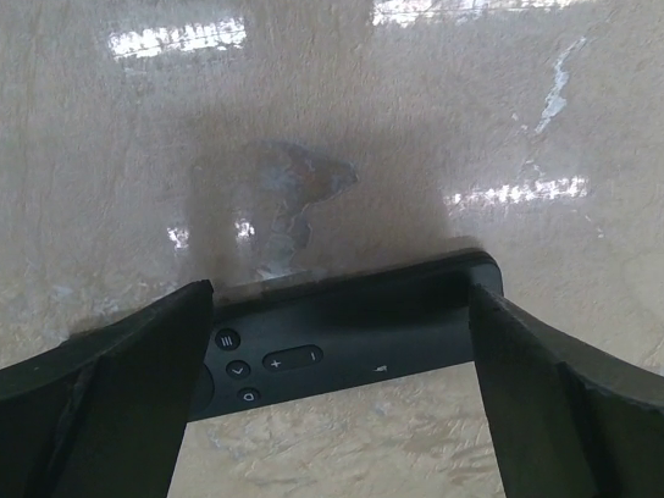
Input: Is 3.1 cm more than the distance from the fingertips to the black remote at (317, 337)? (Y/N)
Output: Y.
